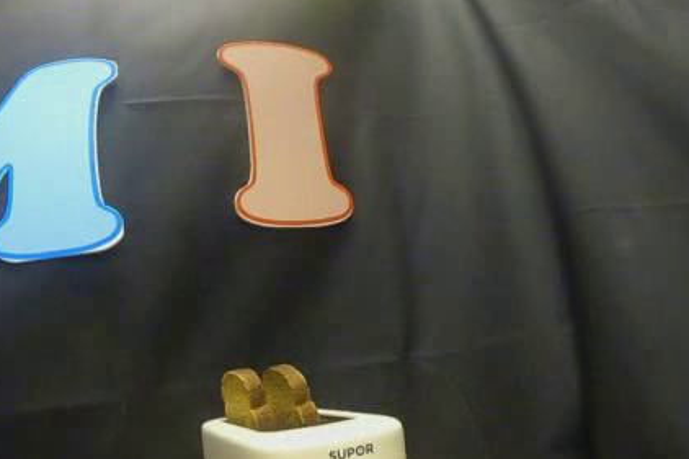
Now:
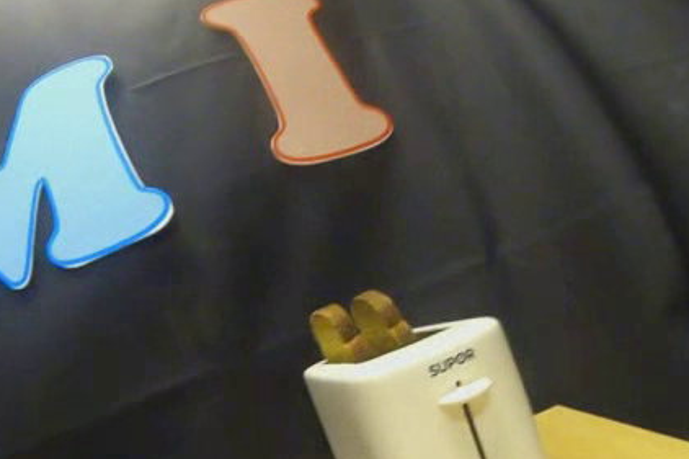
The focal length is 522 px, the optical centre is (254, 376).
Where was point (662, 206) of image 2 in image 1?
[582, 343]
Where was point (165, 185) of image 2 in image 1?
[123, 207]
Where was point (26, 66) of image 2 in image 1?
[39, 48]
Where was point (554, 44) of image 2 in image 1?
[537, 173]
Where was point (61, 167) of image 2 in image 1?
[31, 159]
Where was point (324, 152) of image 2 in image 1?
[281, 218]
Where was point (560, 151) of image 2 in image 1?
[503, 271]
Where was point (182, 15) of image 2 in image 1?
[202, 44]
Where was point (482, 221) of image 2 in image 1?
[405, 317]
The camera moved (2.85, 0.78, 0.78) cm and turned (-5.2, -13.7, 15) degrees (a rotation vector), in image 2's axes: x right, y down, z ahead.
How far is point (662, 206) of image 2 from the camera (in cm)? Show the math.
In image 1: (582, 343)
Lens distortion: too large to triangulate
Depth ~ 40.1 cm
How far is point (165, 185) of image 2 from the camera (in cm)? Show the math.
In image 1: (123, 207)
Lens distortion: too large to triangulate
Depth ~ 60.3 cm
